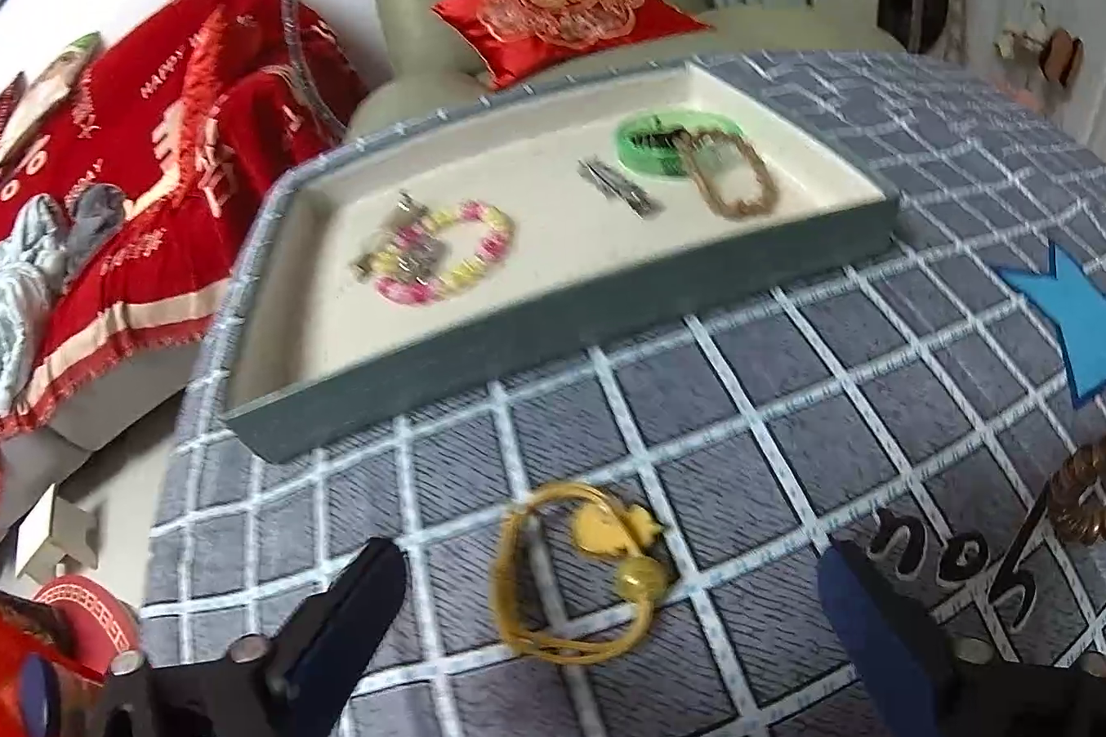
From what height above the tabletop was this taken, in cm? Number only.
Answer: 13.3
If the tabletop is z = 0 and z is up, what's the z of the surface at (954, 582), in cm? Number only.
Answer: 0.0
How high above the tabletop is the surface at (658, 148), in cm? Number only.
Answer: 1.7
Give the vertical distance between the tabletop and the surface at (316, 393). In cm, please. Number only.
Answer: 2.5
